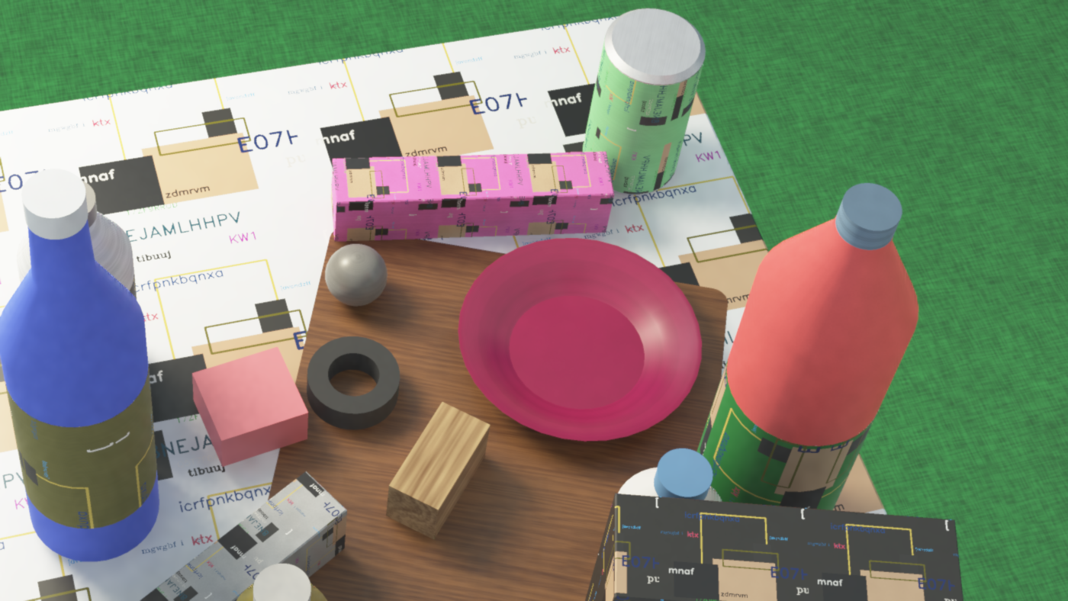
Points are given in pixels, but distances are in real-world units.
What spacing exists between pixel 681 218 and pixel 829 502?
280 mm

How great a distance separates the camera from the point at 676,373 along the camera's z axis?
1.31 metres

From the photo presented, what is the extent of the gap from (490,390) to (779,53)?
4.811ft

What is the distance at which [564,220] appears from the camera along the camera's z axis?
136.7cm

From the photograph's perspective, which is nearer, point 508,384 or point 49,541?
point 49,541

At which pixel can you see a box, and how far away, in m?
(471, 195), 1.337 m

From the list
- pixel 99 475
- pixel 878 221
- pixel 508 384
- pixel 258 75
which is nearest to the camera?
pixel 878 221

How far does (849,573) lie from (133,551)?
1.448 feet

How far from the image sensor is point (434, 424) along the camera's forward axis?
4.071 feet

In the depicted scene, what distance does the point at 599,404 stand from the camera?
51.20 inches

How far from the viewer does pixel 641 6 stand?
8.776 feet

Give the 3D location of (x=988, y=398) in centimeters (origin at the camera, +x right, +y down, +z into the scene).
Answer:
(52.5, 11.3, 237.3)

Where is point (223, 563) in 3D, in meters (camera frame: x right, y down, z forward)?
(-0.175, 0.148, 1.159)

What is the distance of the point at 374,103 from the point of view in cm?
143.0

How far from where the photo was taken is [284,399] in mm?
1246

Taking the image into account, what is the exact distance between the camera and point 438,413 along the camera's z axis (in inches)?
49.03

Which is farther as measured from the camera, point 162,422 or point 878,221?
point 162,422

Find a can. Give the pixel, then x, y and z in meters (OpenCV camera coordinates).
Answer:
(644, 97), at (0.071, -0.131, 1.321)

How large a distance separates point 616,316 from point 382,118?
225 millimetres
